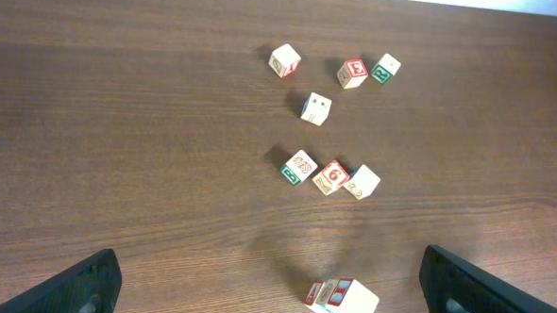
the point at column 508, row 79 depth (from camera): 591 millimeters
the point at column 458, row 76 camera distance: 559 millimeters
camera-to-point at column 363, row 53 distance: 519 millimeters
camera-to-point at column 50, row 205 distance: 321 millimeters
